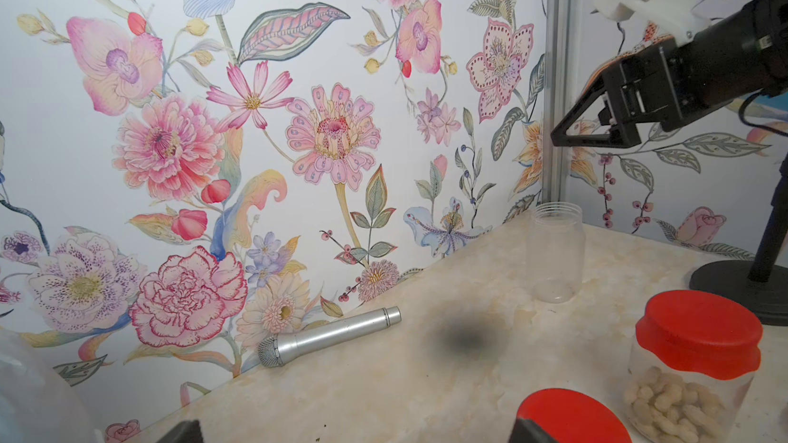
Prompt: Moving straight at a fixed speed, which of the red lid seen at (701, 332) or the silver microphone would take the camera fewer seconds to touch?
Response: The red lid

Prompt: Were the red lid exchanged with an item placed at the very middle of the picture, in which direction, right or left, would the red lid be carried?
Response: Left

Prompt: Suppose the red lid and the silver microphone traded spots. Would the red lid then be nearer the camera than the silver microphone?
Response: No

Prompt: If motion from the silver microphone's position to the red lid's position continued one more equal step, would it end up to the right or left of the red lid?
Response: Right

